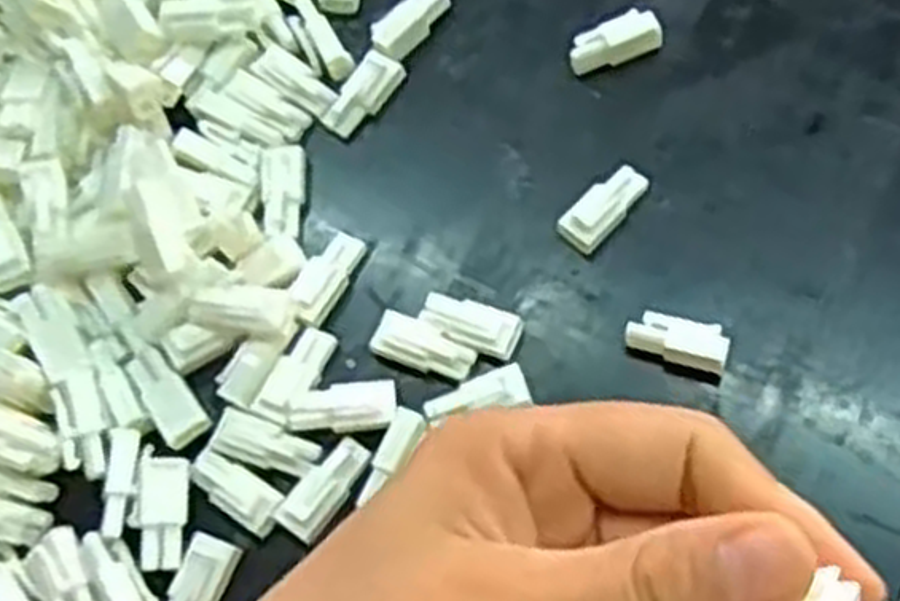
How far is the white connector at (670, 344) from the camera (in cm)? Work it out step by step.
Edge pixels: (625, 327), (729, 354)
Physical span ≈ 2.6 cm
Span in the image = √((729 − 625)² + (354 − 327)²) = 107 px
Focal length ≈ 1220 px
Distance from the camera = focal length × physical span / span in the image = 1220 × 2.6 / 107 = 29.6 cm
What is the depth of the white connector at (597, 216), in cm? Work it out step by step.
Edge pixels: (638, 172), (568, 244)
Physical span ≈ 2.6 cm
Span in the image = √((638 − 568)² + (244 − 172)²) = 100 px
Distance from the camera = focal length × physical span / span in the image = 1220 × 2.6 / 100 = 31.7 cm
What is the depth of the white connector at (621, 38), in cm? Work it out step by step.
Edge pixels: (569, 60), (660, 23)
Physical span ≈ 2.7 cm
Span in the image = √((660 − 569)² + (60 − 23)²) = 98 px
Distance from the camera = focal length × physical span / span in the image = 1220 × 2.7 / 98 = 33.6 cm
